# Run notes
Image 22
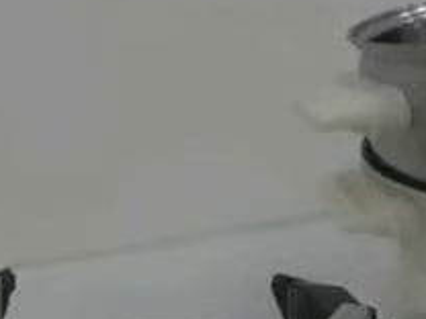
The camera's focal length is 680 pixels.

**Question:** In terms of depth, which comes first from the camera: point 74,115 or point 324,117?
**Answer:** point 324,117

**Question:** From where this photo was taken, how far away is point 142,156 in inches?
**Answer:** 27.7

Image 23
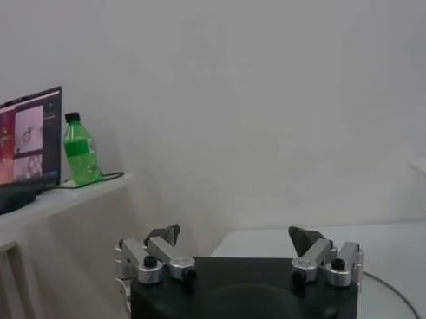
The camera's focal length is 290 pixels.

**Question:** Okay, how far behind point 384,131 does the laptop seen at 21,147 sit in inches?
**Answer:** 8.6

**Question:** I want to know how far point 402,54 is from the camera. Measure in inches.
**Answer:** 21.7

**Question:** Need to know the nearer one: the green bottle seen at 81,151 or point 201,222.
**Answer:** green bottle seen at 81,151

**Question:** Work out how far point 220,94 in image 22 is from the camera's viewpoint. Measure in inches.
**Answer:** 27.1

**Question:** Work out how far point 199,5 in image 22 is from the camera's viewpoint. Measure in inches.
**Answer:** 26.1

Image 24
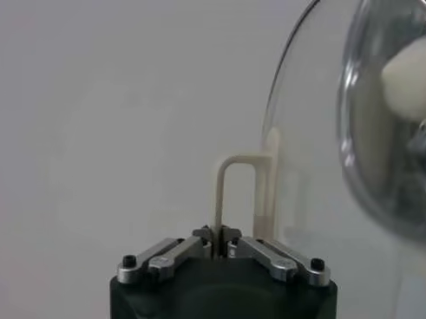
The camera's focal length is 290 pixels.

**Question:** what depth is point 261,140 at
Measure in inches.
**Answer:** 19.1

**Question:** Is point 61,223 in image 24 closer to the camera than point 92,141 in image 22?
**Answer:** yes

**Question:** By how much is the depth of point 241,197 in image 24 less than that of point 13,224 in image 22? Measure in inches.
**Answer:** 9.1

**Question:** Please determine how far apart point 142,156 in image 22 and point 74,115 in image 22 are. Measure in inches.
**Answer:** 3.3

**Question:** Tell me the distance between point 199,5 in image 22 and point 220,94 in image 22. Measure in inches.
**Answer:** 3.6

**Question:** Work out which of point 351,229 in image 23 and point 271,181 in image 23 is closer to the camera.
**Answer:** point 351,229 in image 23

